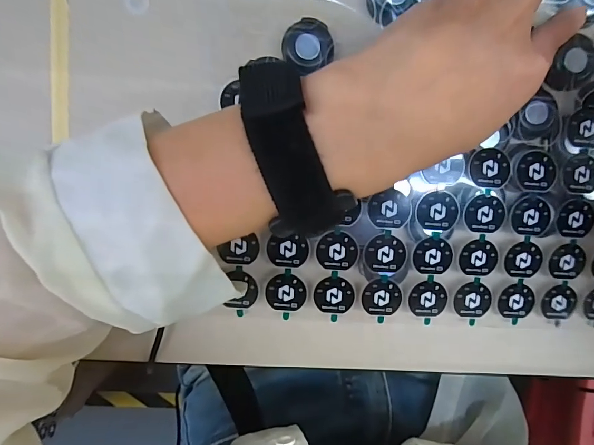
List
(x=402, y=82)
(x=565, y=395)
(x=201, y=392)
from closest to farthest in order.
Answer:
(x=402, y=82)
(x=201, y=392)
(x=565, y=395)

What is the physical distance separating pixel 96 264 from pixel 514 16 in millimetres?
193

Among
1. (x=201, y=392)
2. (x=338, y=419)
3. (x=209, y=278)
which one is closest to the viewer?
(x=209, y=278)

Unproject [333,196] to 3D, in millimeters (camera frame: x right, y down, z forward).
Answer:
(14, -10, 140)

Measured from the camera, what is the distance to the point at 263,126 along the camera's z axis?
0.454 ft

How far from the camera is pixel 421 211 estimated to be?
0.220 meters

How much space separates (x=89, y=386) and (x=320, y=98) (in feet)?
2.976

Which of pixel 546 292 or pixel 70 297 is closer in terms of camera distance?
pixel 70 297

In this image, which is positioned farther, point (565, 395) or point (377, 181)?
point (565, 395)

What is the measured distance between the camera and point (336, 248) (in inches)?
8.93

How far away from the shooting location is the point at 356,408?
1.005ft

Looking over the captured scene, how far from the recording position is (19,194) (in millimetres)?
140

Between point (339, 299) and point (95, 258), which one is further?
point (339, 299)

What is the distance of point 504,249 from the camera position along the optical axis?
22.2cm

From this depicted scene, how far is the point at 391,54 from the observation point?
137 mm

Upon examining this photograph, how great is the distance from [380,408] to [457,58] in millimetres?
270

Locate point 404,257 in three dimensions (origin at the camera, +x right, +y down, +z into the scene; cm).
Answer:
(6.6, 2.1, 22.5)

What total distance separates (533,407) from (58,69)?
75.9 centimetres

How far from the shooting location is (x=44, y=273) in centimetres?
13.8

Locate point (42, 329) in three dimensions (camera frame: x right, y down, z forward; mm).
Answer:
(-98, 42, 161)

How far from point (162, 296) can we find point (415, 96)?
122 millimetres

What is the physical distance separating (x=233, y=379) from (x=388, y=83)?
0.903 ft

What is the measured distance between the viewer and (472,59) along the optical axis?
0.146 meters
